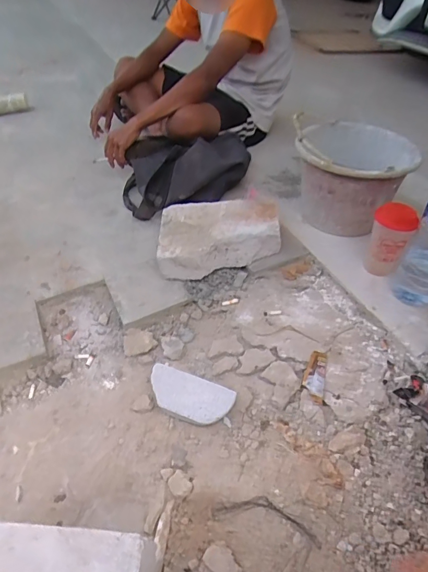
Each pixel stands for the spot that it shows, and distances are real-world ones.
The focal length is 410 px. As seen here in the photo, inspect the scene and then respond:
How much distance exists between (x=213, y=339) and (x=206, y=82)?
685 mm

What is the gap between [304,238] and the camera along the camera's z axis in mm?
983

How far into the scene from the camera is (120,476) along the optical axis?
65.3cm

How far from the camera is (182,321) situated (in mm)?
840

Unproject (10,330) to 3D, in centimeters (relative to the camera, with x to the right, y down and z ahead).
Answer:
(-40.3, 8.7, 80.5)

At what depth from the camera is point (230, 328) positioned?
0.83 meters

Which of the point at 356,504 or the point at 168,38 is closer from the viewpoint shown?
the point at 356,504

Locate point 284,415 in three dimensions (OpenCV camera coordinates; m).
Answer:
(0.118, 0.218, 0.685)

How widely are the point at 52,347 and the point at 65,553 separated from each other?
1.541 ft

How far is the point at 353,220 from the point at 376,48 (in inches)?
76.05

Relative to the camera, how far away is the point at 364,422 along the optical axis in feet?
2.15

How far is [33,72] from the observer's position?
1.73 meters

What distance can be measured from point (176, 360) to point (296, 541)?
35.1cm

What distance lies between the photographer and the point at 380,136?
1.00 metres

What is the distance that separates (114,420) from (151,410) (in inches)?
2.60

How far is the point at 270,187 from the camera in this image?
44.68 inches

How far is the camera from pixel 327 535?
0.56 metres

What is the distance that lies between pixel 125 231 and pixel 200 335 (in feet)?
1.18

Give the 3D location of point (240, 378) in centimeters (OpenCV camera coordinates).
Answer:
(4.8, 17.0, 74.9)

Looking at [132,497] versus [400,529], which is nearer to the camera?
[400,529]

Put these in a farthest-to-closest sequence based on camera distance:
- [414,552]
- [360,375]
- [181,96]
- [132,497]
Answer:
[181,96] → [360,375] → [132,497] → [414,552]

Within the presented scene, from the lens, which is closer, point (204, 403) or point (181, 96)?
point (204, 403)

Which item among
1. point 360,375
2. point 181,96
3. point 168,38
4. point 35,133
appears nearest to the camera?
point 360,375
